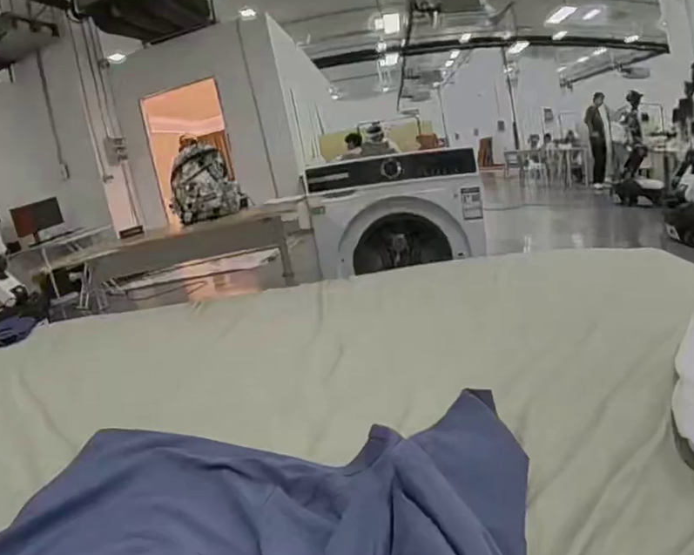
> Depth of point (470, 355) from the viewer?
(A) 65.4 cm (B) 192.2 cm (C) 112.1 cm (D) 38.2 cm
A
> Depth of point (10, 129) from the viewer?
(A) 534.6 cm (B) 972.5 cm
A
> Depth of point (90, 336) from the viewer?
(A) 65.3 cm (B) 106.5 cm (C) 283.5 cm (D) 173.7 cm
B
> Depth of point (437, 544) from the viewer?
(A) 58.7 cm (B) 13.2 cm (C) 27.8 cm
C
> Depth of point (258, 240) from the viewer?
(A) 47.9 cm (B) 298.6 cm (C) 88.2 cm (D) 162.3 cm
D
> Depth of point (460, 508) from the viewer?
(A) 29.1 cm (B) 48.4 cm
A
